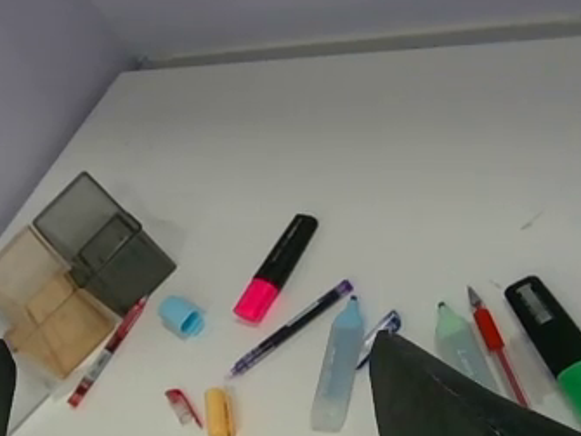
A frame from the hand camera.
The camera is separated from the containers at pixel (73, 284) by 23.7 inches.
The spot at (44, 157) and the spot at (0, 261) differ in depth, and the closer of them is the spot at (0, 261).
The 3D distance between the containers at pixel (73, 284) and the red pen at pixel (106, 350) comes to 2.7 inches.
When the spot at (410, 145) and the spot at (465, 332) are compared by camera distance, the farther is the spot at (410, 145).
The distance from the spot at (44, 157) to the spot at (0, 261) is 10.2 inches.
